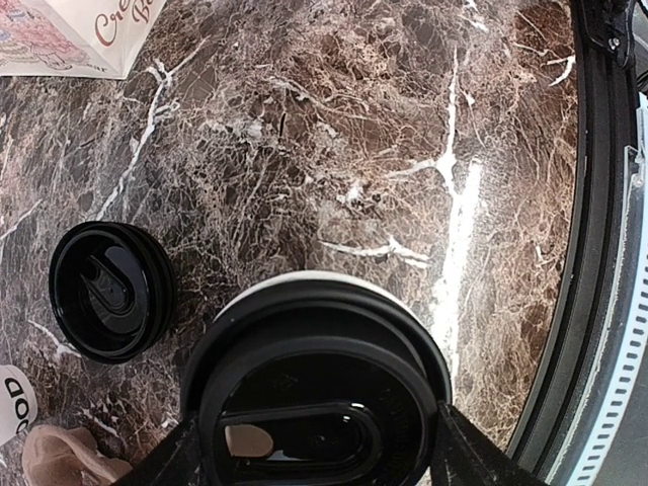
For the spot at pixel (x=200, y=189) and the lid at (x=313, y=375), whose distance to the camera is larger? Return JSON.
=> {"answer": "spot at pixel (x=200, y=189)"}
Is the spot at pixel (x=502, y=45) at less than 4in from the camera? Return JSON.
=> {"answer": false}
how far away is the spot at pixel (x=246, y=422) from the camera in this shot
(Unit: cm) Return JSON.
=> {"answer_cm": 8.2}
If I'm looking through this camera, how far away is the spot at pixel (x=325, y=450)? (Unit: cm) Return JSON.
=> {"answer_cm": 8.8}
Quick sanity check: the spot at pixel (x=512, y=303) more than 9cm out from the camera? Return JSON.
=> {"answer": true}
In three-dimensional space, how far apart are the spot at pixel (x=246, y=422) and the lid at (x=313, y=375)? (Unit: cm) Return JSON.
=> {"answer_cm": 2.2}
